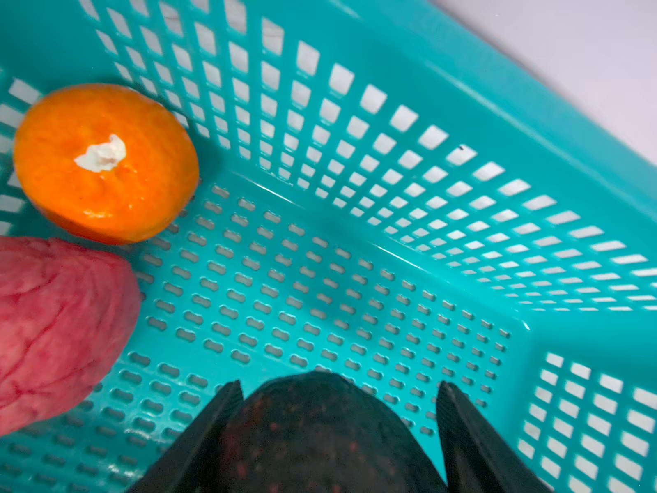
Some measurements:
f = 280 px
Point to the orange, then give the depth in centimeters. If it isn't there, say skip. <105, 163>, 11.1 cm
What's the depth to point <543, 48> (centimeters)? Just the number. 18.1
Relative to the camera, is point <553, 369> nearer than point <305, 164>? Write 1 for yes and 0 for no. 0
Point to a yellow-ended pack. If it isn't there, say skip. skip
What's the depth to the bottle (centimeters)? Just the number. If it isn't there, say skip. skip
